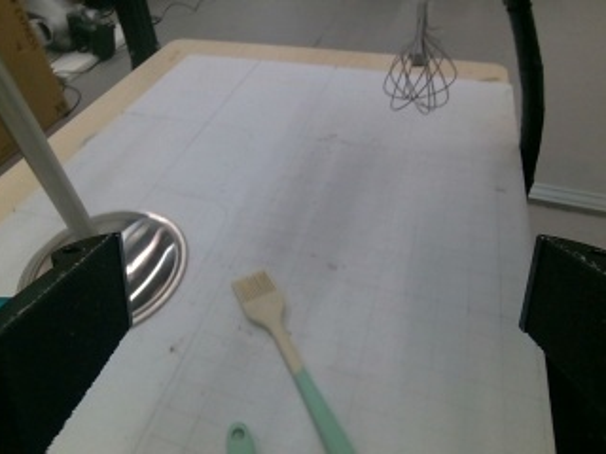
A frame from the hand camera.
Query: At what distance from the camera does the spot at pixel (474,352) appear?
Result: 30.0cm
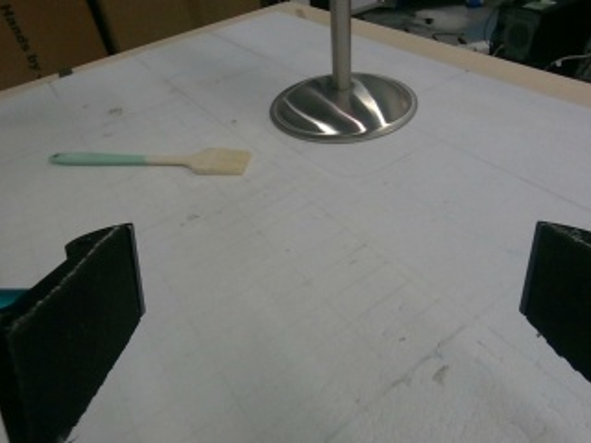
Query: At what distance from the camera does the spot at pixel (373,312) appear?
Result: 22.4cm
